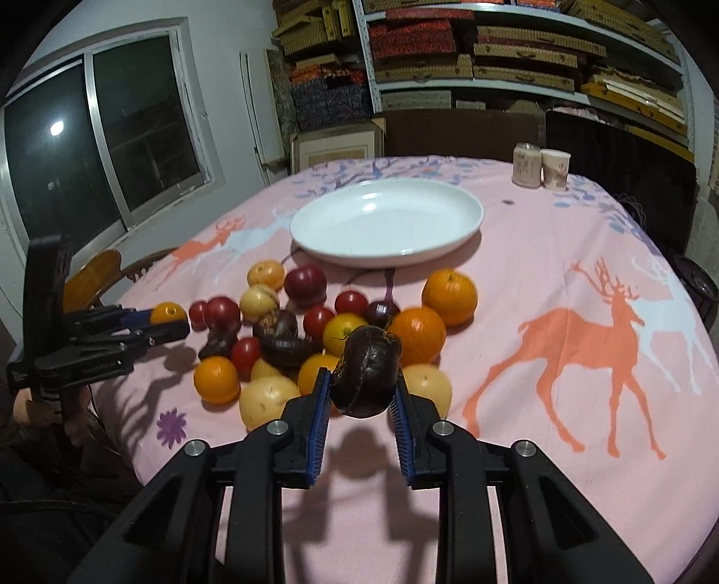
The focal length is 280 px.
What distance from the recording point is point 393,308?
0.217m

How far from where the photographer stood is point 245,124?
50.26 inches

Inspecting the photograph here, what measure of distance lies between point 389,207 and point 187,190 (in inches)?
53.61

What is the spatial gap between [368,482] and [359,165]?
2.506 feet

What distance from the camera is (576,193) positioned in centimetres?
42.3

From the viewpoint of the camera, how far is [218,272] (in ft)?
1.154

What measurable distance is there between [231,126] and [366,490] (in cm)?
174.0

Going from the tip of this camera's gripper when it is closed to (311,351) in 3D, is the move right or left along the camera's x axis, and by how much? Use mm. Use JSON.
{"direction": "left", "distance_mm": 37}

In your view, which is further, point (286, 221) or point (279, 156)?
point (279, 156)

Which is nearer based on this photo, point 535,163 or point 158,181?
point 535,163

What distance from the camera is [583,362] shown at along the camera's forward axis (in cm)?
16.4

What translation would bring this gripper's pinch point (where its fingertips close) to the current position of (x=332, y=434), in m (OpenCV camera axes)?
(-0.020, 0.045, 0.032)

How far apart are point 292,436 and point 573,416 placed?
179mm

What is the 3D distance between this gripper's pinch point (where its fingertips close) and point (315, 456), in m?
0.065

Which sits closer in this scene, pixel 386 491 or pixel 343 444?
pixel 386 491

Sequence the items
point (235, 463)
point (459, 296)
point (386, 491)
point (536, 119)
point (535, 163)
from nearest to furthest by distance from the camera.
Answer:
point (235, 463) → point (386, 491) → point (459, 296) → point (535, 163) → point (536, 119)

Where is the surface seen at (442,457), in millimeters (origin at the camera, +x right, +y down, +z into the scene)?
(22, 40, 64)

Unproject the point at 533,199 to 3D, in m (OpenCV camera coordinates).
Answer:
(0.320, -0.199, 0.417)

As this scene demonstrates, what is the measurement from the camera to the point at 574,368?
0.164 m

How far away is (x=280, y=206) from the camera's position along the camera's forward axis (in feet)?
1.657

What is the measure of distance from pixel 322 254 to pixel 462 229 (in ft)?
0.575

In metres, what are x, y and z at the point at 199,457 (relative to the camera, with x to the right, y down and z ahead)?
(-0.043, 0.040, 0.056)

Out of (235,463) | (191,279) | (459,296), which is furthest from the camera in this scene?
(191,279)

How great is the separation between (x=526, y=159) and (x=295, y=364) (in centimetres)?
56.5

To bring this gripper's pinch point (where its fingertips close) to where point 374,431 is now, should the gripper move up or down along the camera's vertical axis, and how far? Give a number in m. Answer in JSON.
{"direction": "down", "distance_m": 0.041}

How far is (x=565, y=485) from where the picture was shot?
0.042m

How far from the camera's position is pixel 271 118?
4.622 ft
